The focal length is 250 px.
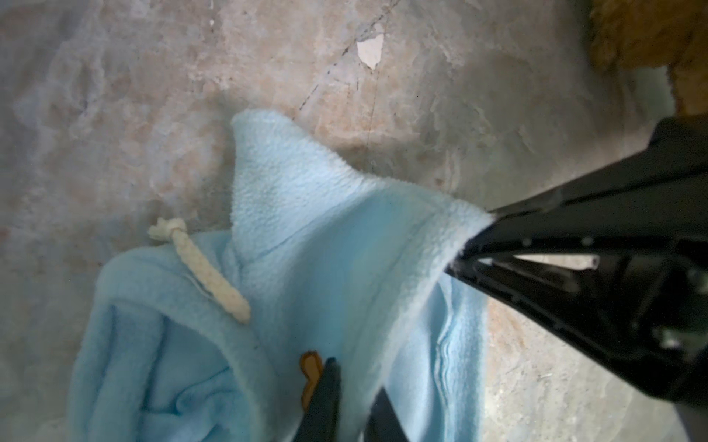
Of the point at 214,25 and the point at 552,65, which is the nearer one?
the point at 214,25

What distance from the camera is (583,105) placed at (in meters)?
0.193

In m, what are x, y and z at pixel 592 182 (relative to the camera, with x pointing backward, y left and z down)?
(-0.074, -0.072, -0.012)

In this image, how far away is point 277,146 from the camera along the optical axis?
9.0 centimetres

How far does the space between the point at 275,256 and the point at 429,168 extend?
0.336 feet

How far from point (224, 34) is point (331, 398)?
0.148m

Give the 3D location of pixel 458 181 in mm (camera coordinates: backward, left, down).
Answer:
(-154, -68, -27)

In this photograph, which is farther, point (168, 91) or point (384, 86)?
point (384, 86)

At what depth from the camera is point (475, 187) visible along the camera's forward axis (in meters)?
0.158

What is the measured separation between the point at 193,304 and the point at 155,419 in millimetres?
48

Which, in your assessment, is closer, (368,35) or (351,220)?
(351,220)

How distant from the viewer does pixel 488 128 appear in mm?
163

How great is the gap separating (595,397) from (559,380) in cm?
4.2

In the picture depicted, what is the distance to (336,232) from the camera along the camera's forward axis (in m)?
0.100

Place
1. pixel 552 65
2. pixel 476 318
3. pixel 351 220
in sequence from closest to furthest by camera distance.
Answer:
1. pixel 351 220
2. pixel 476 318
3. pixel 552 65

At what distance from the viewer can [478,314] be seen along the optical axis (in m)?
0.132

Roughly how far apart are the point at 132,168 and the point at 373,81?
0.122m

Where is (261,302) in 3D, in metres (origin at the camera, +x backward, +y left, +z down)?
(-0.094, 0.033, 0.026)

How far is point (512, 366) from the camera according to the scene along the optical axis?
16.3 cm

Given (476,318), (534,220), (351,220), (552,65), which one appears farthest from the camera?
(552,65)

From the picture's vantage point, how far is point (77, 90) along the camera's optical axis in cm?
9.9

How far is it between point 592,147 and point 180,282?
0.927 feet

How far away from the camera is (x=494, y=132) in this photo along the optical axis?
0.164 meters
